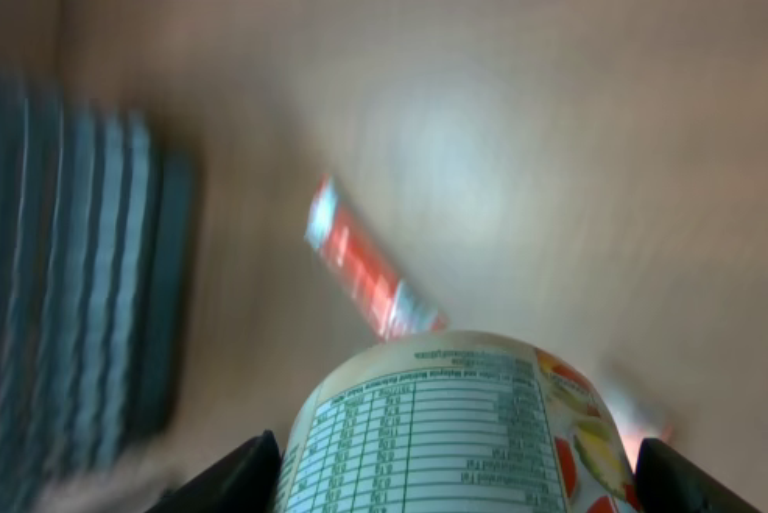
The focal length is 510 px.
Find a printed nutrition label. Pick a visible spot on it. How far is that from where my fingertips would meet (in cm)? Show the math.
Where the fingertips would meet: at (456, 463), depth: about 9.5 cm
Printed nutrition label: at (426, 481), depth: about 6.5 cm
Ahead = object depth - fingertip depth = 6.5 - 9.5 = -3.0 cm
Right of the fingertips: about -0.4 cm
Down from the fingertips: about -0.9 cm
Total distance = sqrt(ahead^2 + right^2 + down^2) = sqrt((-3.0)^2 + (-0.4)^2 + (-0.9)^2) = 3.2 cm
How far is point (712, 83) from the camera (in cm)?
23.9
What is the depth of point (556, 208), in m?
0.283
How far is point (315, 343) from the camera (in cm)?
39.5
